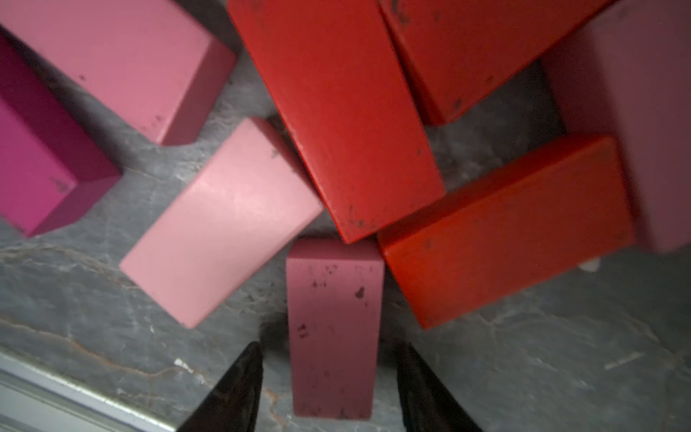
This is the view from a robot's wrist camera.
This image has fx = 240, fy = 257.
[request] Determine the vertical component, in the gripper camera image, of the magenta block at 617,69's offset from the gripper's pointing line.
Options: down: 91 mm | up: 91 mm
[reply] up: 91 mm
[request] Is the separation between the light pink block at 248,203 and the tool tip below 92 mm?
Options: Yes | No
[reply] Yes
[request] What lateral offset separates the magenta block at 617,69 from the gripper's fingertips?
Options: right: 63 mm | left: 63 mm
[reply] right: 63 mm
